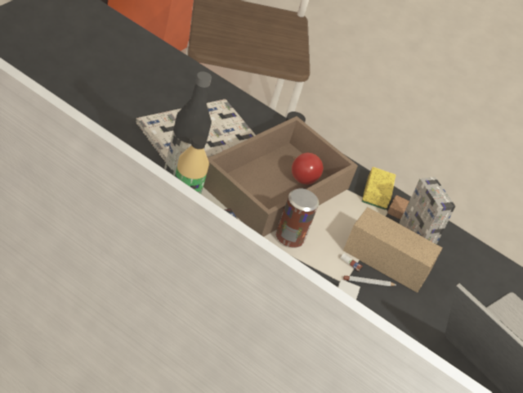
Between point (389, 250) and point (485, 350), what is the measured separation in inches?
11.89

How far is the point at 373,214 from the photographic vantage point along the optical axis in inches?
84.92

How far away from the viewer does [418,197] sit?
2.15 m

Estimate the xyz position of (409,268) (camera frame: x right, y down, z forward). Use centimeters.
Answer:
(31.6, 15.2, 210.8)

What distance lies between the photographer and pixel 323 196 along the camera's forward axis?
7.372ft

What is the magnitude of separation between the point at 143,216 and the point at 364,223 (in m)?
0.64

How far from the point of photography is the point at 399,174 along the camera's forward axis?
3951mm

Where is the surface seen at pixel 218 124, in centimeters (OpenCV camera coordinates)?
(-10.3, -17.1, 237.4)

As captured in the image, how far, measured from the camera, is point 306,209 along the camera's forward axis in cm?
206.4

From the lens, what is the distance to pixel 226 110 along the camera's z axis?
2.42m

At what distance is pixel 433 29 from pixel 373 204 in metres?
2.72

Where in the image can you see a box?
[391, 249]

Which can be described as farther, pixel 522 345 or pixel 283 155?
pixel 283 155

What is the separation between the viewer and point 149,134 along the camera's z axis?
2.29m

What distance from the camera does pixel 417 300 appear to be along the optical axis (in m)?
2.12

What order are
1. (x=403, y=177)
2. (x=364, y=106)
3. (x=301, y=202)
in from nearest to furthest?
(x=301, y=202) → (x=403, y=177) → (x=364, y=106)

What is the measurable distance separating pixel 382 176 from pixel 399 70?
2.26m

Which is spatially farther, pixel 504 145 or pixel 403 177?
pixel 504 145
